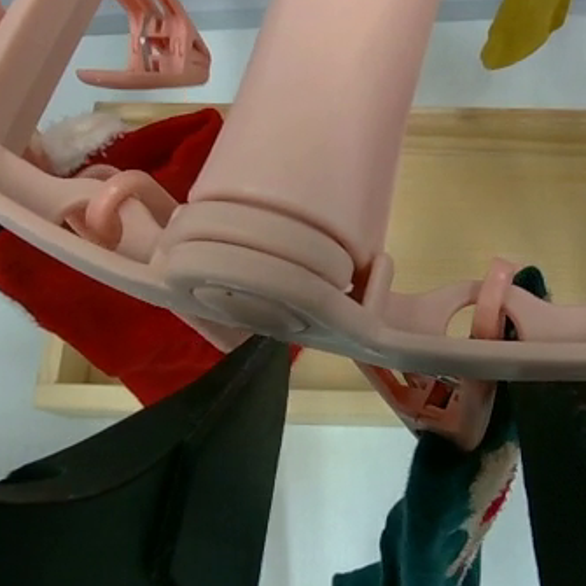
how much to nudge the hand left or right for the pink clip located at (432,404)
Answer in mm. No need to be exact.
8 millimetres to the right.

